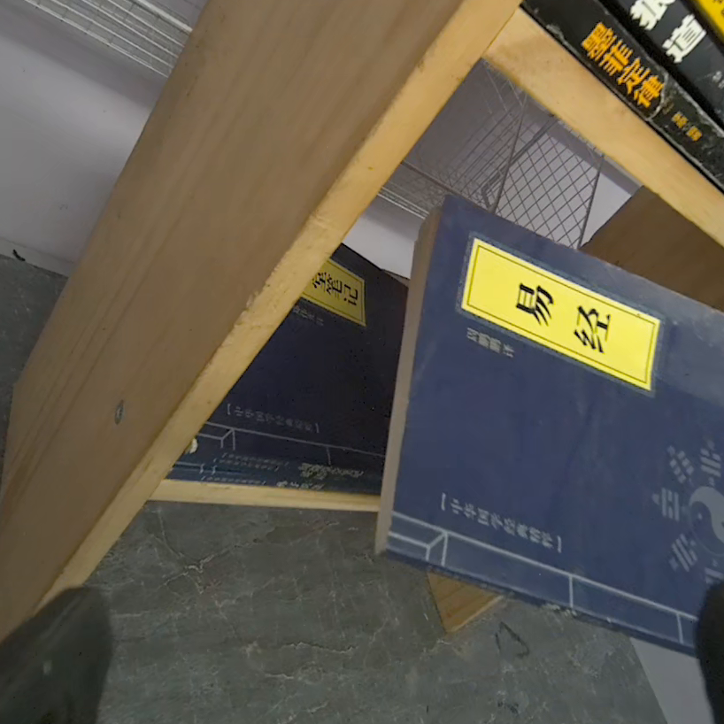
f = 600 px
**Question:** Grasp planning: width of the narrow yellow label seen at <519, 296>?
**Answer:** 30 mm

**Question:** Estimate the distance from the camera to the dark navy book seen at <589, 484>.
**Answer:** 224 mm

